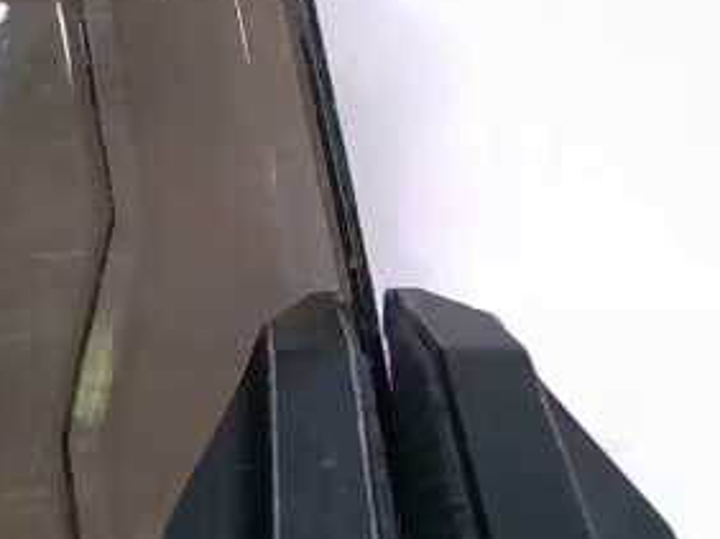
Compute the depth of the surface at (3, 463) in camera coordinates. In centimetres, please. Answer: It's 11.9cm away.
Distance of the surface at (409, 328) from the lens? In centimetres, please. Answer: That's 8.4cm.
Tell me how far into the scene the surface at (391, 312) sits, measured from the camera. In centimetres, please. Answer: It's roughly 8.9cm from the lens.
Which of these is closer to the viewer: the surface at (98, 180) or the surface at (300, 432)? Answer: The nearer one is the surface at (300, 432).
